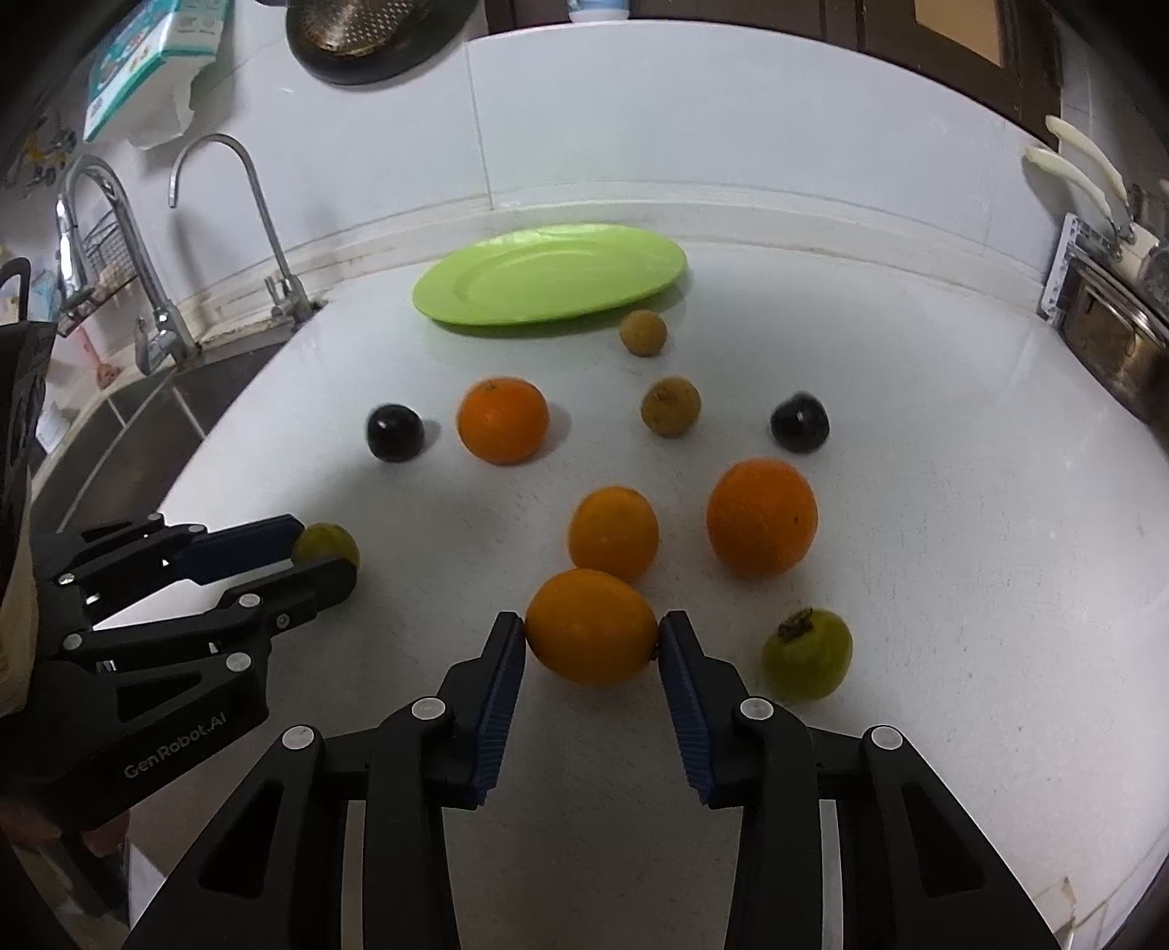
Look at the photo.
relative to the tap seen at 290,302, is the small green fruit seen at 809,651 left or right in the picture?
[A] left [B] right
[B] right
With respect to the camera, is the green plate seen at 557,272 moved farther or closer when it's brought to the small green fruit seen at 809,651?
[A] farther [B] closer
[B] closer
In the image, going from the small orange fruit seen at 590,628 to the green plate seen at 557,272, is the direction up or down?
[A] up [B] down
[A] up
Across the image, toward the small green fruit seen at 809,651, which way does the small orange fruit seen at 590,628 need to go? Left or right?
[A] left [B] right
[B] right
